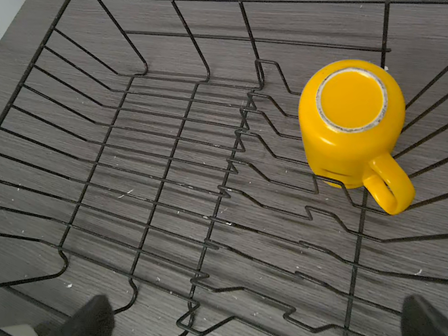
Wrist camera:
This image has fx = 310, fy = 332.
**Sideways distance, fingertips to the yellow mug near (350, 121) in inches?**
Right: 2.8 inches.

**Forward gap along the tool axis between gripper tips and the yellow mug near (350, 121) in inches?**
5.6 inches.

